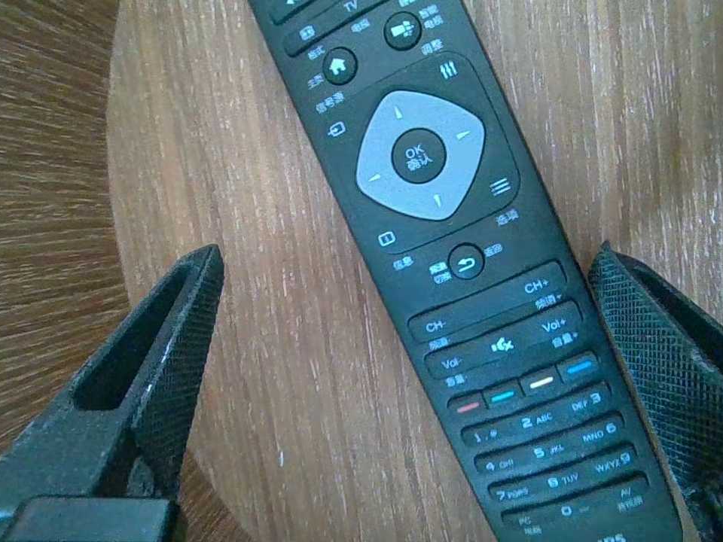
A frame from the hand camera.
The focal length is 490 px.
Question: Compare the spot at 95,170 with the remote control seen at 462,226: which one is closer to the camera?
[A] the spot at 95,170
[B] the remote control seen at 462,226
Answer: B

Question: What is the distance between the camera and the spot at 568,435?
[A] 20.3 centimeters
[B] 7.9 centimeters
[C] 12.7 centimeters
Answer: C

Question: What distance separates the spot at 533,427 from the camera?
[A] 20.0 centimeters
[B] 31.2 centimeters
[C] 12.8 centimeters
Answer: C

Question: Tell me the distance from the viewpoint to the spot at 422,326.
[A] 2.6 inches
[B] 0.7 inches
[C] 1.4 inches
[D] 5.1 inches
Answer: D

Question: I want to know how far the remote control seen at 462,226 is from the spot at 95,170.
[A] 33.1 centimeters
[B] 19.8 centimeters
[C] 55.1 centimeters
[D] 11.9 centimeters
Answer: D

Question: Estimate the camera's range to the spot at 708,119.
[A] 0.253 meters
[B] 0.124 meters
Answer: B

